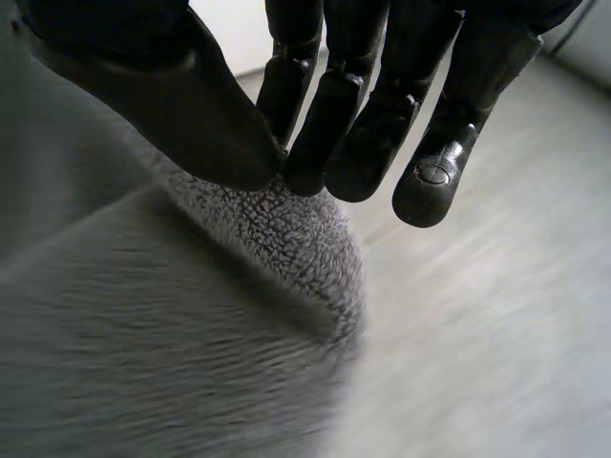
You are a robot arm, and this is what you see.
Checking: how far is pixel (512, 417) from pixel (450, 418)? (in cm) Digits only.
9.7

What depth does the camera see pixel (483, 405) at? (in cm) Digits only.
56.7

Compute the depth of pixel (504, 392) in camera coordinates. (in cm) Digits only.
58.1

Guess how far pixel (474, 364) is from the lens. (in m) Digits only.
0.602

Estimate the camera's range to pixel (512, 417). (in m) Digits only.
0.560

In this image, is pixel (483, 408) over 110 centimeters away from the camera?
no

